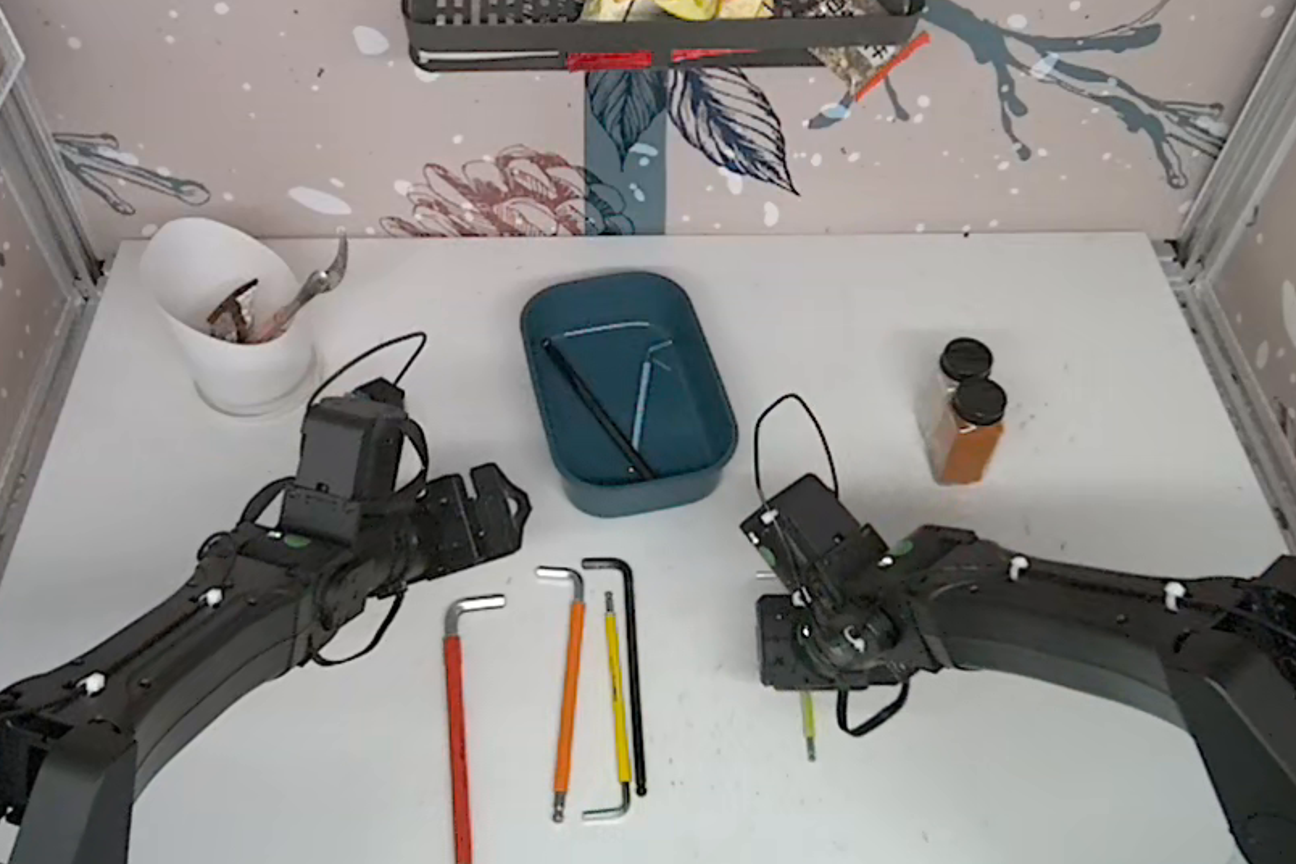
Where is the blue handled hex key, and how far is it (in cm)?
(639, 410), 109.9 cm
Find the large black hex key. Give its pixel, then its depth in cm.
(637, 698), 92.2 cm
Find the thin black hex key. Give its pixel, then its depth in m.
(634, 460), 1.062 m
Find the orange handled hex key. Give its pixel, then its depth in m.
(574, 676), 0.934 m
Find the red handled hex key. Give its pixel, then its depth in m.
(452, 637), 0.957 m
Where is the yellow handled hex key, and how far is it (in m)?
(611, 626), 0.963 m
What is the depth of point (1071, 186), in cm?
124.1
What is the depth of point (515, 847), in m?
0.853
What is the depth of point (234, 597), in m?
0.606
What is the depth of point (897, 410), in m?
1.121
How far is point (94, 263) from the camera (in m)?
1.265
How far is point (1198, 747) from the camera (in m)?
0.497
